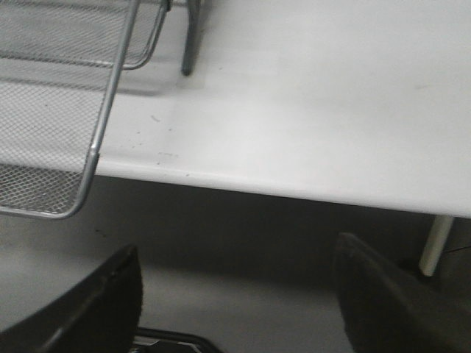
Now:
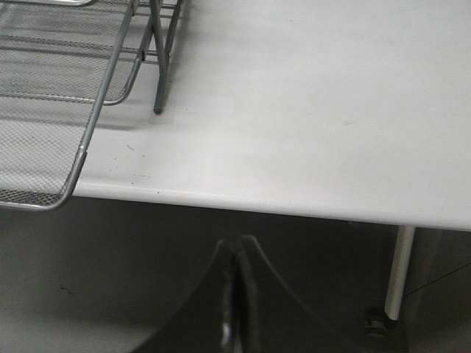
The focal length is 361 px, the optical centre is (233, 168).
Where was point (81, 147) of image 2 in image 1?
[92, 147]
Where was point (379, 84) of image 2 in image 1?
[462, 34]
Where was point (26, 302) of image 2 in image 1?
[62, 242]
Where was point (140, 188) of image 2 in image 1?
[168, 169]
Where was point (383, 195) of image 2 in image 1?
[459, 184]
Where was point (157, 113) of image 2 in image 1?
[185, 75]
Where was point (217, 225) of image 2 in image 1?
hidden
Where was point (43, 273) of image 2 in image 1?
[77, 215]
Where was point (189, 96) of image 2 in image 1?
[223, 52]
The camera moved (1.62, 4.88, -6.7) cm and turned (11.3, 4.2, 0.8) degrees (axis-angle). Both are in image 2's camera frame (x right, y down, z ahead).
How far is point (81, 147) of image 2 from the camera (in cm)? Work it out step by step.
Match in image 1: (92, 147)
Lens distortion: small
With the camera's turn undone = (92, 147) rotated by (-11.3, -4.2, -0.8) degrees = (59, 221)
Disparity in y = 221 - 147 = 74 px
Pixels from centre = 221 - 168 = 53 px
Depth = (focal length * move down - pixels from centre * move ahead) / disparity = (361 * 4.88 - 53 * (-6.7)) / 74 = (1761.68 - (-355.1)) / 74 = 2116.78 / 74 = 28.6 cm
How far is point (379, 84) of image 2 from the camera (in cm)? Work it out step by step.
Match in image 1: (462, 34)
Lens distortion: small
With the camera's turn undone = (462, 34) rotated by (-11.3, -4.2, -0.8) degrees = (415, 111)
Disparity in x = 415 - 379 = 36 px
Pixels from centre = 415 - 233 = 182 px
Depth = (focal length * move right - pixels from centre * move ahead) / disparity = (361 * 1.62 - 182 * (-6.7)) / 36 = (584.82 - (-1219.4)) / 36 = 1804.22 / 36 = 50.1 cm
